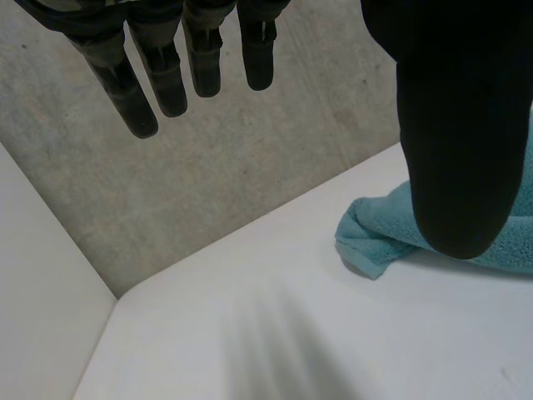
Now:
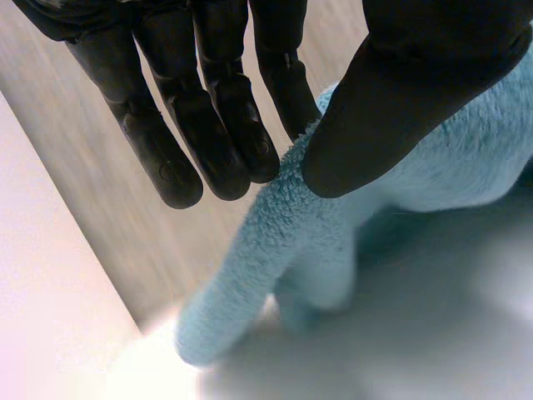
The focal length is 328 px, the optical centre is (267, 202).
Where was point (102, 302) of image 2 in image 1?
[74, 272]
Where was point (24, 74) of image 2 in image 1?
out of view
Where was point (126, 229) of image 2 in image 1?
[92, 195]
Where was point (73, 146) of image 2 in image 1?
[21, 103]
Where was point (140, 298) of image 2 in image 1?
[113, 265]
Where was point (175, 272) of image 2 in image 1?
[148, 237]
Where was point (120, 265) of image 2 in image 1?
[88, 232]
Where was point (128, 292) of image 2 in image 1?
[100, 260]
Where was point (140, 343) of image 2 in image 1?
[118, 310]
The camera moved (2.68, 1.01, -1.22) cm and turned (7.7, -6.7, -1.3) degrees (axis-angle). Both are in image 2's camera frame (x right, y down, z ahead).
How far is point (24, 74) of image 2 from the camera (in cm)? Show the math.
In image 1: out of view, so can't triangulate
Estimated depth ≈ 62.0 cm
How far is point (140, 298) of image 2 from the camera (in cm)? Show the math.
In image 1: (113, 265)
Lens distortion: small
Corrected for the turn = (113, 265) rotated by (-7.7, 6.7, 1.3) degrees = (151, 305)
Parallax in x = 151 - 140 = 11 px
Pixels from centre = 151 - 267 = -116 px
Depth = (focal length * move right - pixels from centre * move ahead) / parallax = (328 * 2.68 - (-116) * (-1.22)) / 11 = (879.04 - 141.52) / 11 = 737.52 / 11 = 67.0 cm
